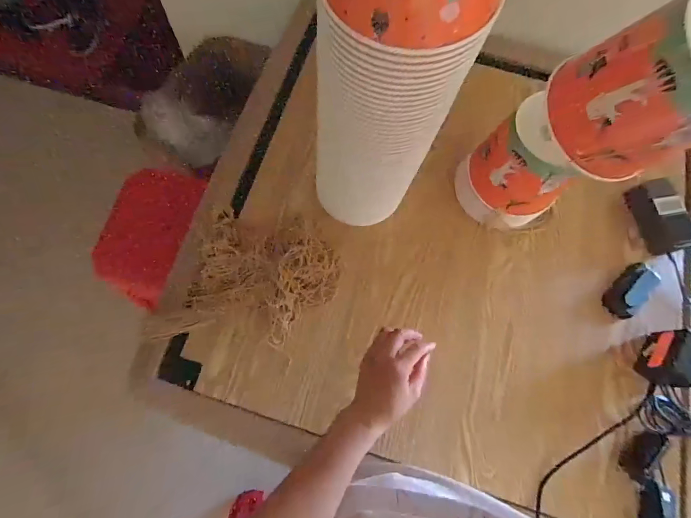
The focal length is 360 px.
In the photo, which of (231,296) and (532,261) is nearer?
(231,296)

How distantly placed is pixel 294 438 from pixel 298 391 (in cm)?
6.8

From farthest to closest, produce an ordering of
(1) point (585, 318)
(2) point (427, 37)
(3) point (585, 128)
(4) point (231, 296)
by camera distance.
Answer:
(1) point (585, 318)
(4) point (231, 296)
(3) point (585, 128)
(2) point (427, 37)

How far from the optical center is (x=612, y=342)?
0.652 meters

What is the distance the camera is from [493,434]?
590 mm

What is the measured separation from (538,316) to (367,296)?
0.300 meters

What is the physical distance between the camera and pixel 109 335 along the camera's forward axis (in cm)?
50.6

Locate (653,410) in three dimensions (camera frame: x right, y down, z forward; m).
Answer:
(0.485, 0.240, 0.611)

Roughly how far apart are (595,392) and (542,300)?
0.535ft

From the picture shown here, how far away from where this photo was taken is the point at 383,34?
0.953 ft

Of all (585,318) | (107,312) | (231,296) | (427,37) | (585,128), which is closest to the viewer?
(427,37)

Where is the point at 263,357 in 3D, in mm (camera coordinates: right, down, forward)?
(-136, 161, 585)

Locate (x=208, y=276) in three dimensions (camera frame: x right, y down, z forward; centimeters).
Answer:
(-23.0, 2.9, 58.8)

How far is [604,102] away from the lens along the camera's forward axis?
385mm

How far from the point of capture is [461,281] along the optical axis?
0.648m

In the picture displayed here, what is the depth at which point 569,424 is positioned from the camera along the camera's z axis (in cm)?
61.0

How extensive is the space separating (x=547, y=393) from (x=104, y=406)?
0.684m

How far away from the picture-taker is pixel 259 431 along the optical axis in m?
0.561

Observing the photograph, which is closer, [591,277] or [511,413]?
[511,413]

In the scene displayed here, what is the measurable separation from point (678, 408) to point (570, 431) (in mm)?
171

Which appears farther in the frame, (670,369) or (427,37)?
(670,369)

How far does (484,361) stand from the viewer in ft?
2.033

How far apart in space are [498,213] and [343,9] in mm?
484
